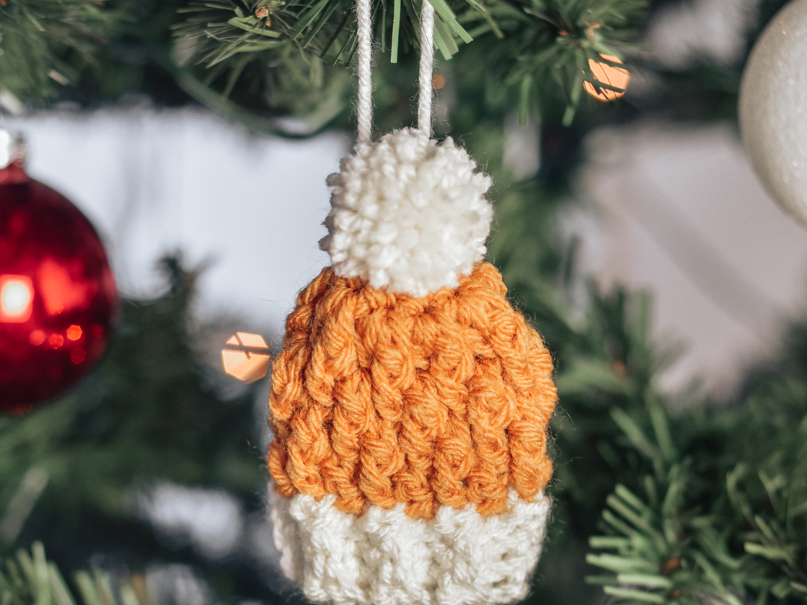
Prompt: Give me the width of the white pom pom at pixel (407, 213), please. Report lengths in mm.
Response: The white pom pom at pixel (407, 213): about 38 mm.

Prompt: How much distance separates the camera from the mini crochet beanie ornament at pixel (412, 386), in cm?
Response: The mini crochet beanie ornament at pixel (412, 386) sits about 31.3 cm away.

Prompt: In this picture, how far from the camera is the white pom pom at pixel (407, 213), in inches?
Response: The camera is 12.2 in from the white pom pom at pixel (407, 213).

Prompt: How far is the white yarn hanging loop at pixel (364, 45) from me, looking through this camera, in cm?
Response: Estimated at 30.6 cm.

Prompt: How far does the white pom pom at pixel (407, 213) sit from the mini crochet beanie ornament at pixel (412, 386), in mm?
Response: That's roughly 38 mm.

